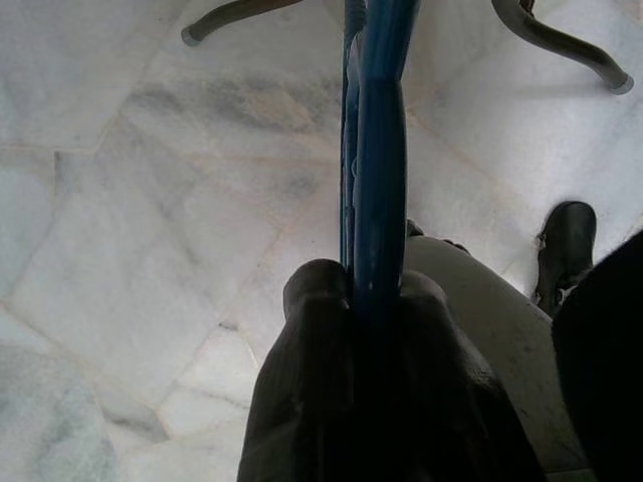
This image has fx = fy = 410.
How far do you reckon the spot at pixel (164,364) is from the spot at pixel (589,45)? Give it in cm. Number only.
77.8

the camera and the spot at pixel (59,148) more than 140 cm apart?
No.

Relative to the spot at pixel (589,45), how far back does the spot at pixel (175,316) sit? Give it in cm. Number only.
14.1

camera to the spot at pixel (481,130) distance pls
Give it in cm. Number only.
59.0

